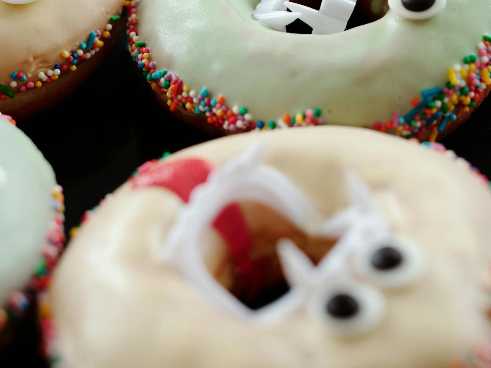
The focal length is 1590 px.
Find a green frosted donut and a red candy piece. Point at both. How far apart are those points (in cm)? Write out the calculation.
Green frosted donut: pixel (333, 60), depth ≈ 34.9 cm
Red candy piece: pixel (184, 187), depth ≈ 31.8 cm
Gap in the image plane ≈ 4.0 cm
Depth gap = 34.9 - 31.8 = 3.1 cm
Distance = √(gap in the image plane² + depth gap²) = √(4.0² + 3.1²) = 5.1 cm
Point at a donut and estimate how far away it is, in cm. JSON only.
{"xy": [289, 309], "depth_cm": 29.4}
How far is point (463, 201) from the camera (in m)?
0.311
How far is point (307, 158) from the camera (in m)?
0.321
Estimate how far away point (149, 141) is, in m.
0.372
